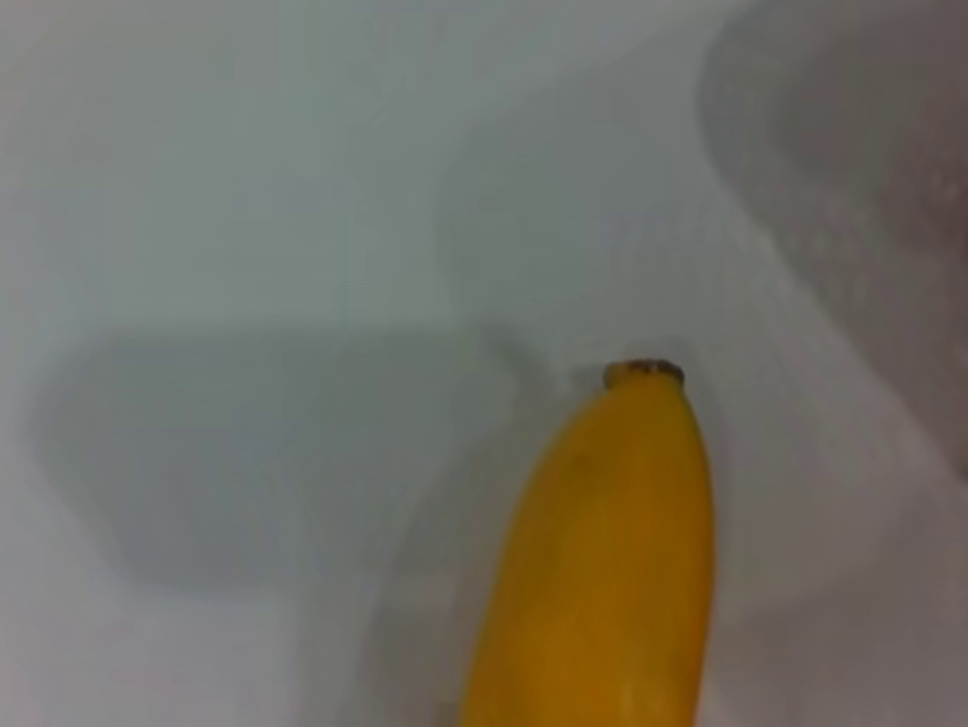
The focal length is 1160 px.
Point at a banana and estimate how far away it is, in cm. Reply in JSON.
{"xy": [588, 666], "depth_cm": 18.1}
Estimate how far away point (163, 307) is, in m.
0.246
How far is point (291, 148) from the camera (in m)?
0.260
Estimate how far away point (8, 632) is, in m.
0.221
